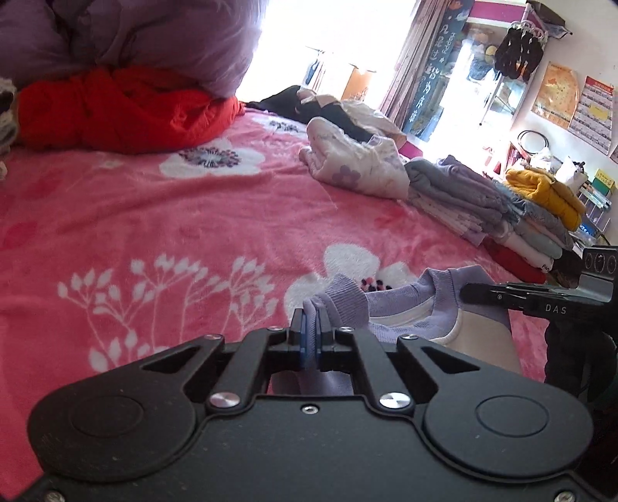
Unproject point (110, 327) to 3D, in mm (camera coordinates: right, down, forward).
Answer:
(-158, 62, 180)

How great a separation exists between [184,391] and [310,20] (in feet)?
12.157

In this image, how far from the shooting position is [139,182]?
0.338 meters

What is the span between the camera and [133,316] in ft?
0.648

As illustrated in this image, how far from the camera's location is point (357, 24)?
267.8cm

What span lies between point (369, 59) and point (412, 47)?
4.318 feet

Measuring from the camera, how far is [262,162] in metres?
0.543

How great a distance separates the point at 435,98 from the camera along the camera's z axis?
1.923 meters

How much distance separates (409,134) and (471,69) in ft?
2.597

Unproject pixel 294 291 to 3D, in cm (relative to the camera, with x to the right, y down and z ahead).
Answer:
(-1.7, 4.4, 29.6)

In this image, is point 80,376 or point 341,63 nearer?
point 80,376

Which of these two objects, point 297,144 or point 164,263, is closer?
point 164,263

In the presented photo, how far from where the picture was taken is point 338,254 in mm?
373

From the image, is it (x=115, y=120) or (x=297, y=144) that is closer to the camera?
(x=115, y=120)

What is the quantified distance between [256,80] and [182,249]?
3.363m

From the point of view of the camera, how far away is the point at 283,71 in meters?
2.974

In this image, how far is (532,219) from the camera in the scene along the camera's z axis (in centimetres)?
50.4

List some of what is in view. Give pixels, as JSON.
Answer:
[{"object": "lilac sweatshirt", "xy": [406, 305]}]
